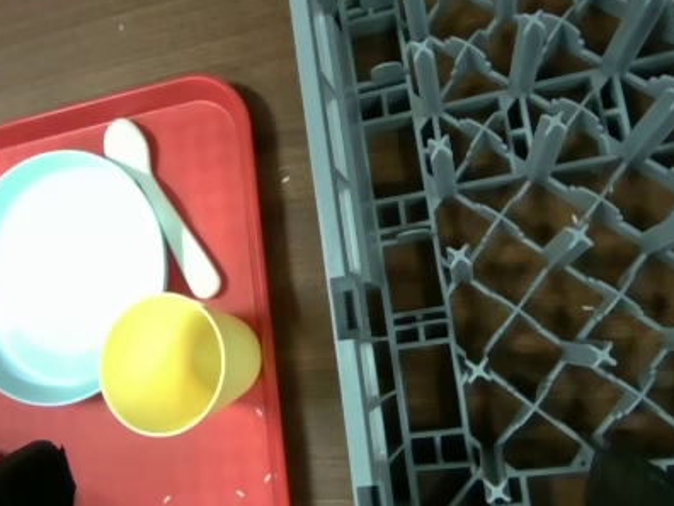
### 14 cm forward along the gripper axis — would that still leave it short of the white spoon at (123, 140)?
yes

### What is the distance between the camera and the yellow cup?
approx. 36.2 cm

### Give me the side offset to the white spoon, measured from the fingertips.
left: 14.9 cm

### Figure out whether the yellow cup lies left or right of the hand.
left

